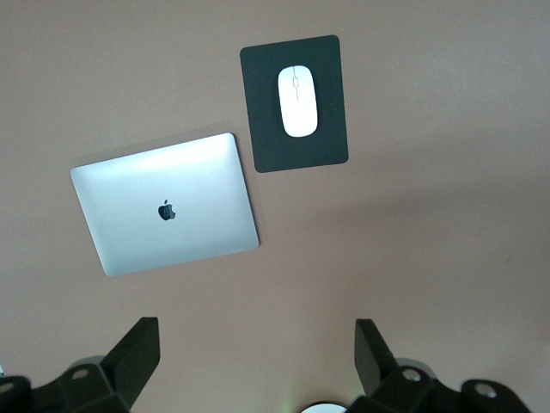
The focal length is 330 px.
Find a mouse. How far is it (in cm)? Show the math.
Position in the image: (296, 88)
Endpoints: (293, 66), (302, 136)
Size in pixels = √((302 - 293)² + (136 - 66)²) = 71 px
Real size ≈ 11.3 cm
Distance = focal length × real size / size in pixels = 330 × 11.3 / 71 = 52.5 cm
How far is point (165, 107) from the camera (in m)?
0.571
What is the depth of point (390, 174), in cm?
58.6
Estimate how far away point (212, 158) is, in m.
0.580
